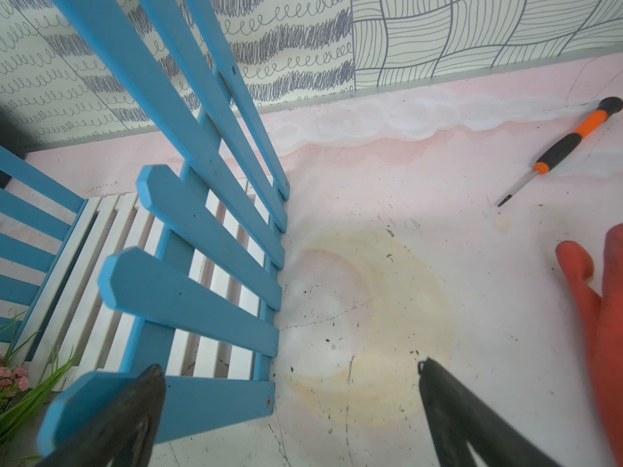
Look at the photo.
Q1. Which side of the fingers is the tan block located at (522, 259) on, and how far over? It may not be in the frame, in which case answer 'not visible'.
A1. not visible

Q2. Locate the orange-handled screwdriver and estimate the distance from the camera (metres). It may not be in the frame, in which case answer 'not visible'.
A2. (565, 149), 0.226 meters

